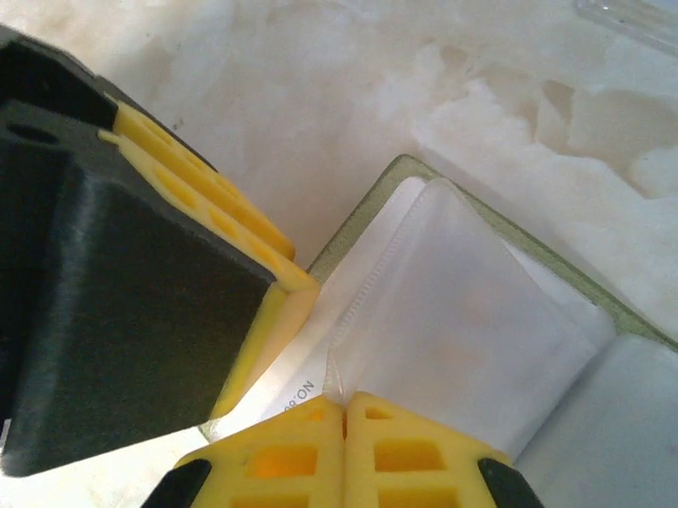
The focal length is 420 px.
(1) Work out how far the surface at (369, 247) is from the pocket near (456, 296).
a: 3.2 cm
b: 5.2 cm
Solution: a
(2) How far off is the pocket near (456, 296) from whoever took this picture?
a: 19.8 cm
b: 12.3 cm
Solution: b
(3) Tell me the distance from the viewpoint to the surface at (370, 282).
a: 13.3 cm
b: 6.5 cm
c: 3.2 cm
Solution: a
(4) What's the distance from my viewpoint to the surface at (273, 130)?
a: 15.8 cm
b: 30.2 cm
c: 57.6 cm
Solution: a
